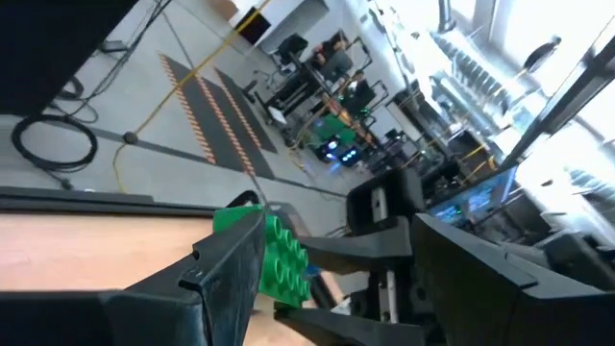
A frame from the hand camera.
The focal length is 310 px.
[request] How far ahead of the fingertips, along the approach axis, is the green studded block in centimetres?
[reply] 0.6
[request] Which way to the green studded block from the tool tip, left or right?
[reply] left
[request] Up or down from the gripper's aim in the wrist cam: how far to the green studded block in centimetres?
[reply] down 2.8
